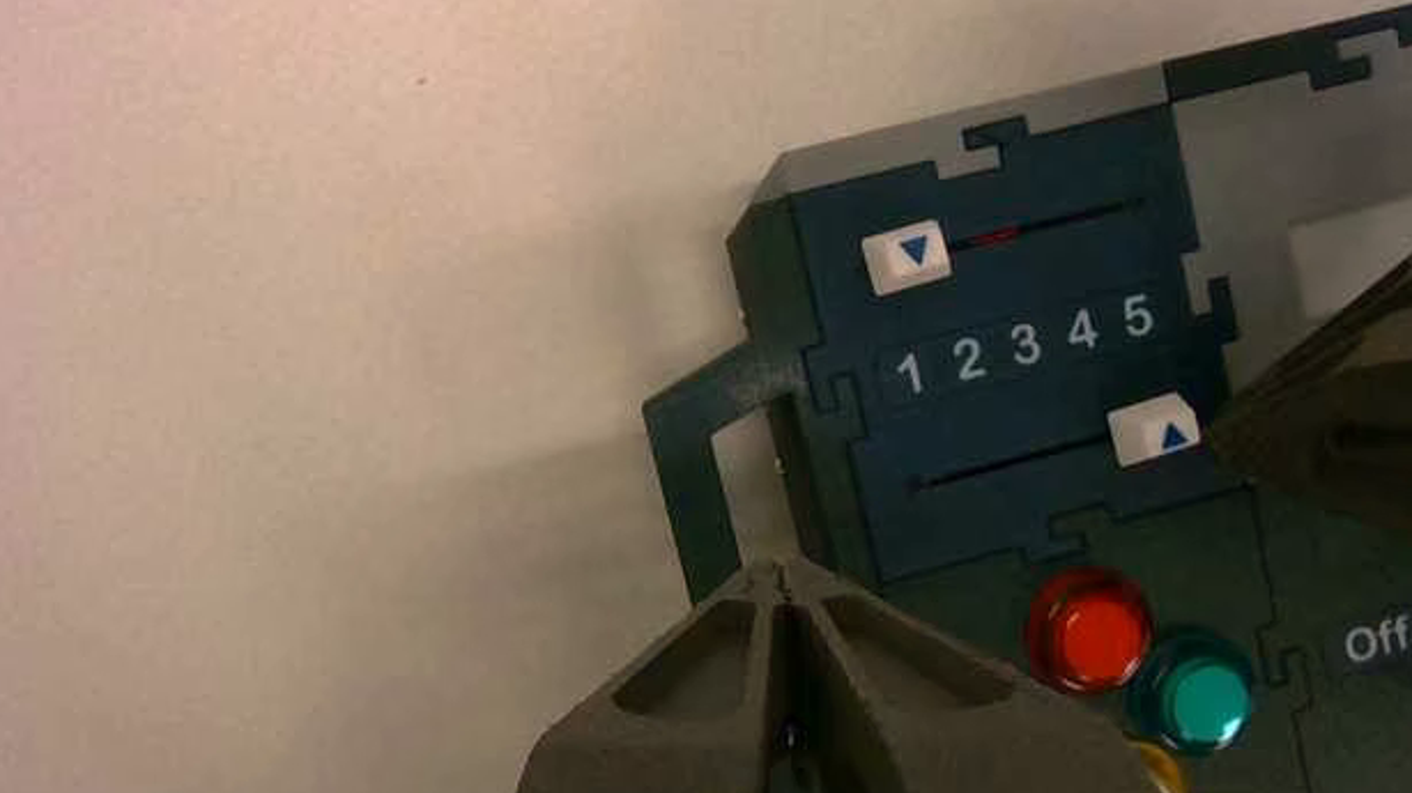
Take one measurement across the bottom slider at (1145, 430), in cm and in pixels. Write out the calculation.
Actual span ≈ 2.0 cm
Edge pixels: (1113, 441), (1194, 415)
Span in pixels = √((1194 − 1113)² + (441 − 415)²) = 85 px
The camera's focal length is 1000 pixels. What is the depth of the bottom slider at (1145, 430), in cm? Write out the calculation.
Distance = focal length × actual span ÷ span in pixels = 1000 × 2.0 ÷ 85 = 23.5 cm
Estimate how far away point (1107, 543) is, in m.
0.257
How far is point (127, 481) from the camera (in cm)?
32.6
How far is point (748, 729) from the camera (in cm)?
8.6
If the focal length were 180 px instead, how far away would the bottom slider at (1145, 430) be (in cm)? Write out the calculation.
Distance = focal length × actual span ÷ span in pixels = 180 × 2.0 ÷ 85 = 4.2 cm
